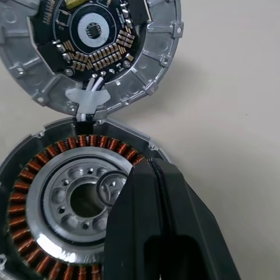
Prompt: Depth check: which is nearer the camera, pixel (166, 224) or the lid near (84, 46)? Tell me briefly.
Response: Pixel (166, 224) is nearer.

Prompt: How far off is pixel (197, 166) from the lid near (84, 46)? No need to be exact. Tell me briefly.
Response: Just about 10 centimeters.

Prompt: How far from the camera would you say pixel (134, 86) is? No need to be exact. Tell me briefly.
Response: Roughly 13 centimeters from the viewpoint.

Prompt: How far does the camera sit from pixel (145, 182)? No need to be exact. Tell me briefly.
Response: Estimated at 7 centimeters.

Prompt: From the camera's point of view, which is nearer: pixel (156, 46) or pixel (180, 132)? Tell me briefly.
Response: Pixel (156, 46).

Prompt: Is the camera closer to pixel (197, 166) than to pixel (54, 178)?
Response: No

